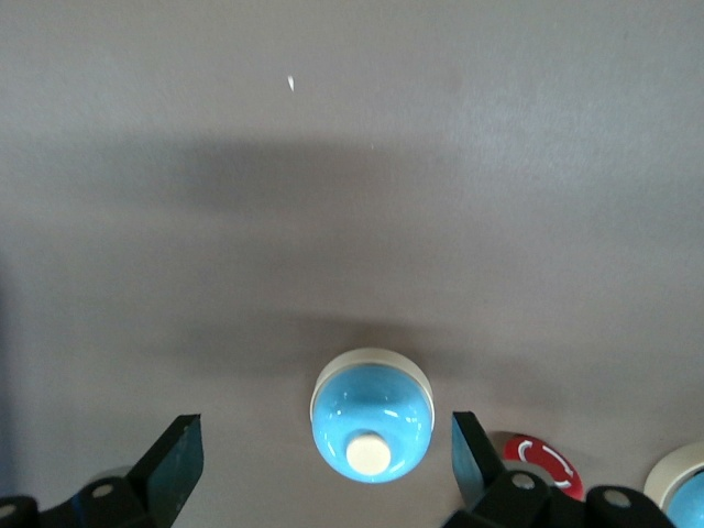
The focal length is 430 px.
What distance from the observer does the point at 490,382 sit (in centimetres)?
21.9

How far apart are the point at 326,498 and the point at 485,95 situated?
0.759 feet

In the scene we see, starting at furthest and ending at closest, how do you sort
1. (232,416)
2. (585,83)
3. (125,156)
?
(232,416)
(125,156)
(585,83)

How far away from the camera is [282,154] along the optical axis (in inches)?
7.85

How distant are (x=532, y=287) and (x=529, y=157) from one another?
6.1 cm

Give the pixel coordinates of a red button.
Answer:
(540, 461)

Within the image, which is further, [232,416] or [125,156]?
[232,416]

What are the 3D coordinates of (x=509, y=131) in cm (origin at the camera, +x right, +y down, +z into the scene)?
(6.9, -6.0, 18.8)

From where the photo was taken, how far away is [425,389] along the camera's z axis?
20.9cm

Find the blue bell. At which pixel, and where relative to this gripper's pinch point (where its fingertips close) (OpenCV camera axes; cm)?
[371, 427], offset (1.8, 1.2, 2.5)

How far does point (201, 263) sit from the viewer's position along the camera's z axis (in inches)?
8.53

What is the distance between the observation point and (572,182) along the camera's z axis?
0.191 meters

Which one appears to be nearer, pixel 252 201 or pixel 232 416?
pixel 252 201

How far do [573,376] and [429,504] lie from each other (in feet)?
0.356

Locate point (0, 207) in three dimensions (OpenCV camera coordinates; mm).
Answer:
(-183, -30, 218)

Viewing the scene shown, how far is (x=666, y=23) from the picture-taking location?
173 millimetres

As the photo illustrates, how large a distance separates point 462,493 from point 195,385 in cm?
15.9

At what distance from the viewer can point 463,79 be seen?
184 mm

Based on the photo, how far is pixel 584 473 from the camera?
22.8 centimetres
